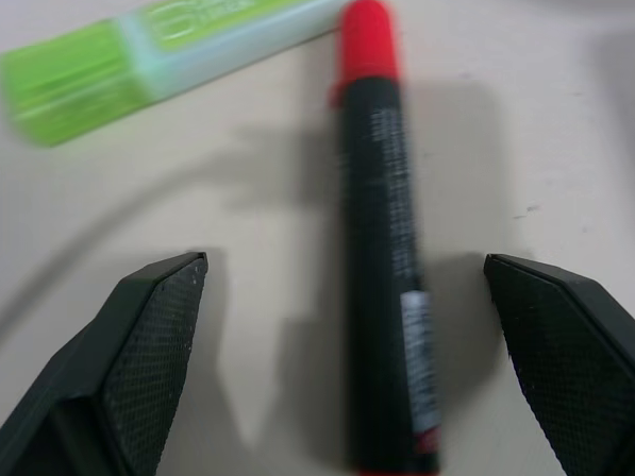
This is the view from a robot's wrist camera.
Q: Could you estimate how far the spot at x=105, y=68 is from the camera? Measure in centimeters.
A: 10.5
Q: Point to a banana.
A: not in view
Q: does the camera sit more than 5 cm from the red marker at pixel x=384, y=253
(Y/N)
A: Y
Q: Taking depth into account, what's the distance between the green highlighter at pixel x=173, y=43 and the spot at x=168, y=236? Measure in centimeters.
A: 5.0
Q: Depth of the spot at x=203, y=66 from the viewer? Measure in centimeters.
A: 11.3
